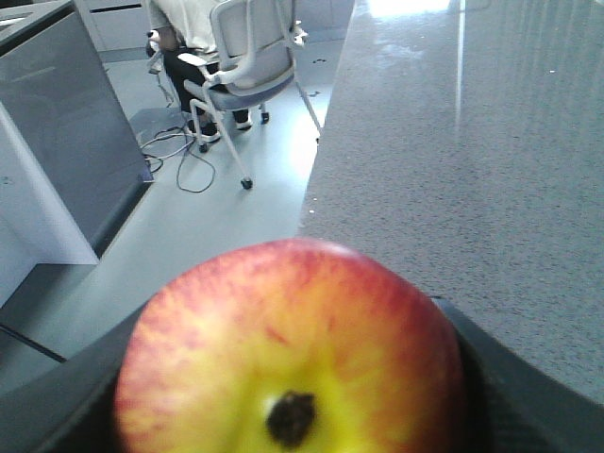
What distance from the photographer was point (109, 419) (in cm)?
7.9

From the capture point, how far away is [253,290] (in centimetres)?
8.5

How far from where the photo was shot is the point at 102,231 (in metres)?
2.100

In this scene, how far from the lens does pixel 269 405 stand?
0.077 metres

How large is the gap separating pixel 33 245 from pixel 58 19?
0.950m

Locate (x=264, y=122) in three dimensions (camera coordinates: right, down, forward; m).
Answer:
(-0.214, -0.545, 2.801)

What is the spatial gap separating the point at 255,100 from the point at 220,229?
0.612 metres

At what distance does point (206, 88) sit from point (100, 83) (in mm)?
463

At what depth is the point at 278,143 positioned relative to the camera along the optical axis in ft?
8.463

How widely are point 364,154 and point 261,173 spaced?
1573mm

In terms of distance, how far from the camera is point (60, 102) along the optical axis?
184.5 cm

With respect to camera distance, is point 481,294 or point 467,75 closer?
point 481,294

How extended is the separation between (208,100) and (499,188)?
1.702m

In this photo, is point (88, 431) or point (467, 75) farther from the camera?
point (467, 75)

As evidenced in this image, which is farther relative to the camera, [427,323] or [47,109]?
[47,109]

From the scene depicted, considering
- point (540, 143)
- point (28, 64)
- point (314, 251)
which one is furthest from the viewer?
point (28, 64)

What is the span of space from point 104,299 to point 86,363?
1954 mm

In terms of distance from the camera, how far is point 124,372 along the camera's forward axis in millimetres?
83

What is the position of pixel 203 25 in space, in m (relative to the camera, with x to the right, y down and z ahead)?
(-0.422, -0.820, 2.043)

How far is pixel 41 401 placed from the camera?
76 millimetres

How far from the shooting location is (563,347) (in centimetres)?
49.3

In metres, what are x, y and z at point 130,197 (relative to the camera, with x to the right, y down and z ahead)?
(-0.840, -0.074, 2.317)

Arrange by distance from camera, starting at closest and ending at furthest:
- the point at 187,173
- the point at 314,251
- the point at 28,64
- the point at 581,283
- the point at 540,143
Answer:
1. the point at 314,251
2. the point at 581,283
3. the point at 540,143
4. the point at 28,64
5. the point at 187,173
